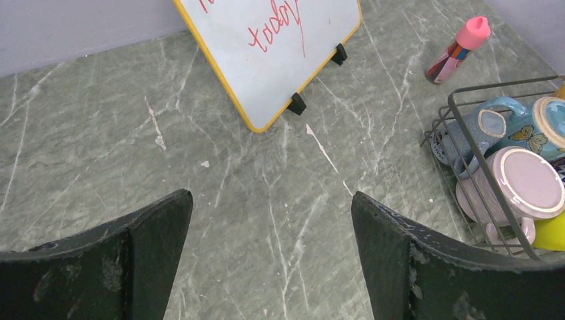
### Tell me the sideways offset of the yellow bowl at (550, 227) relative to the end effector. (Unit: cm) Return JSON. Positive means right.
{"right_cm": 36.1}

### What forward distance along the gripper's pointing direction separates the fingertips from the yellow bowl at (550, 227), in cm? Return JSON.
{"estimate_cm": 9.4}

